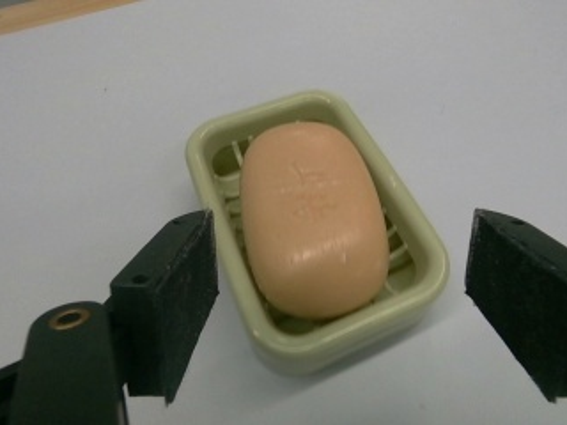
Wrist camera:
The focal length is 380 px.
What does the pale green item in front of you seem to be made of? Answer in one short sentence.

It seems to be made of plastic.

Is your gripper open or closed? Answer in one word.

Open

Does the spot at pixel column 128, row 192 or the spot at pixel column 222, row 245 sit farther from the camera?

The spot at pixel column 128, row 192 is the farther one.

How much farther into the scene does the point near column 59, row 151 lie than the spot at pixel column 96, row 342?

Around 16.4cm deeper.

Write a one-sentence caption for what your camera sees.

A peach-coloured bar of soap rests in a pale green soap dish on a white surface.

How far into the scene is the soap dish near column 316, row 346, counting from the camera?

It's 13.4cm away.

Tell me the distance from the viewpoint to the spot at pixel column 241, row 300.

The depth is 14.2cm.

